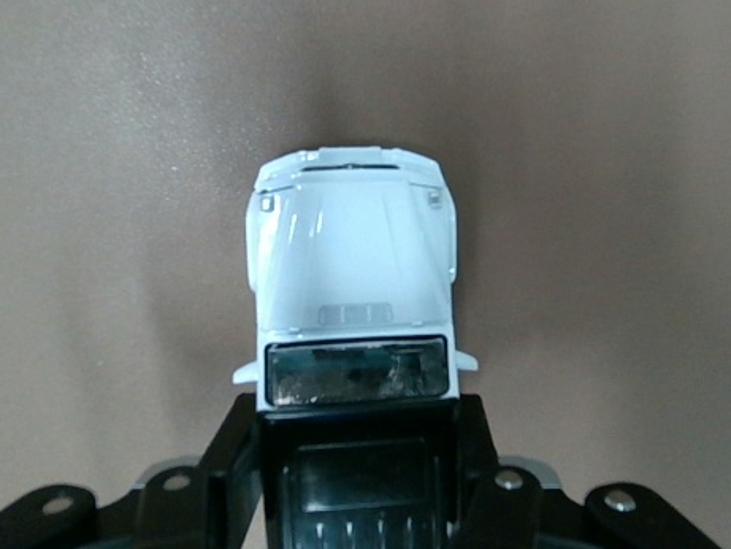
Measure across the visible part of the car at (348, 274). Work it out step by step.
Actual span ≈ 5.8 cm
Opposite edges: (340, 148), (357, 402)
Apparent span = √((357 − 340)² + (402 − 148)²) = 255 px
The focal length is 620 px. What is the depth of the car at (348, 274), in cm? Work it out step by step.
Depth = focal length × actual span ÷ apparent span = 620 × 5.8 ÷ 255 = 14.1 cm
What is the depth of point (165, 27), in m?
0.154
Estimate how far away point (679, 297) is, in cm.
18.3
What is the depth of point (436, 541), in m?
0.128
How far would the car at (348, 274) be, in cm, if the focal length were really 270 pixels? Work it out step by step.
Depth = focal length × actual span ÷ apparent span = 270 × 5.8 ÷ 255 = 6.1 cm
